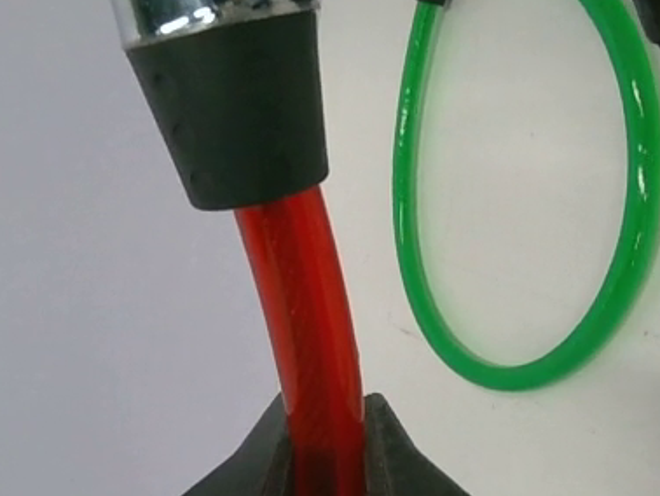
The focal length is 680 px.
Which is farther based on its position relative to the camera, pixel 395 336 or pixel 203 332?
pixel 203 332

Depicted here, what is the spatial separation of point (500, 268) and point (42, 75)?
1.102 feet

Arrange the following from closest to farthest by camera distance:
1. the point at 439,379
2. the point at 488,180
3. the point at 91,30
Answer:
the point at 488,180 < the point at 439,379 < the point at 91,30

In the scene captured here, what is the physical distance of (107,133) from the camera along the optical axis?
49.7 cm

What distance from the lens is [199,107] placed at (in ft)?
0.27

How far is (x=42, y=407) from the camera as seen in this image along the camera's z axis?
50.8 centimetres

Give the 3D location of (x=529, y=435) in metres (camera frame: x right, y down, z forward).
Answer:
(0.093, 0.087, 0.305)

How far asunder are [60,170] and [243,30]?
1.468 ft

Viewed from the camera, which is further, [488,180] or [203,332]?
[203,332]

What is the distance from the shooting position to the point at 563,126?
0.30 meters

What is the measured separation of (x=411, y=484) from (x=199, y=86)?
5.7 centimetres

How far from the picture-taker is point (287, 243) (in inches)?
3.69

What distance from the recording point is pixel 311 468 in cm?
10.7

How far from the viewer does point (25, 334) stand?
494 mm

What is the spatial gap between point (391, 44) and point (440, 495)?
393 millimetres

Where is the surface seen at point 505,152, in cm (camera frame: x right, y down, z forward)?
(8.6, -4.6, 33.6)

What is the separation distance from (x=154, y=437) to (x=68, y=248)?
169 mm

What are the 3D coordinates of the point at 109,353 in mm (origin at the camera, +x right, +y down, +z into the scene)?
(-170, 82, 523)

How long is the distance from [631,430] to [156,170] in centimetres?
38.1

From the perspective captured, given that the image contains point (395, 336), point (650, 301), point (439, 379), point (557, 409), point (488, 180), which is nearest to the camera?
point (650, 301)

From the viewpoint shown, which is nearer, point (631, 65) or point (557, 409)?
point (631, 65)

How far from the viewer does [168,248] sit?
52.9 centimetres

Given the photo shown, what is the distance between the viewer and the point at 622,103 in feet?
0.89
